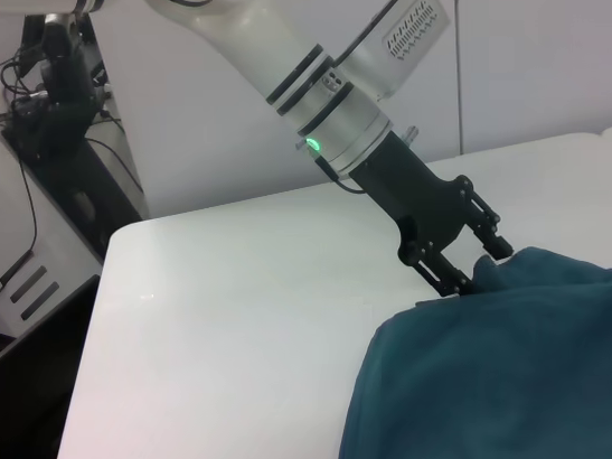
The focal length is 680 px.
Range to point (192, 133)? 31.4 in
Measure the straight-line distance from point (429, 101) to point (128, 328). 16.8 in
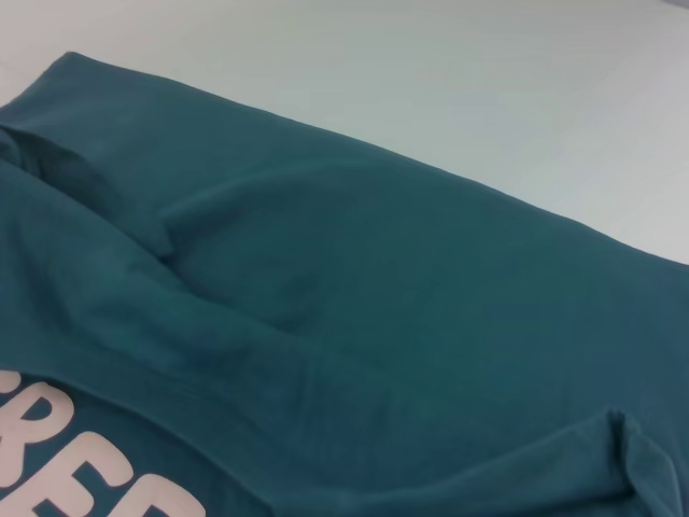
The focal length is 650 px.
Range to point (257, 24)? 25.0 in
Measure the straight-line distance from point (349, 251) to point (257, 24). 12.9 in
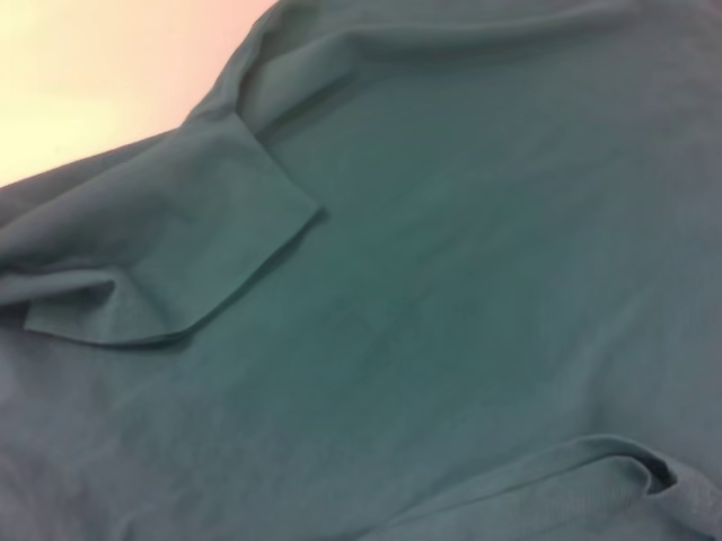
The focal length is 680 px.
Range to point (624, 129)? 18.2 in
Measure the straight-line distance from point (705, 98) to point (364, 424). 13.7 in
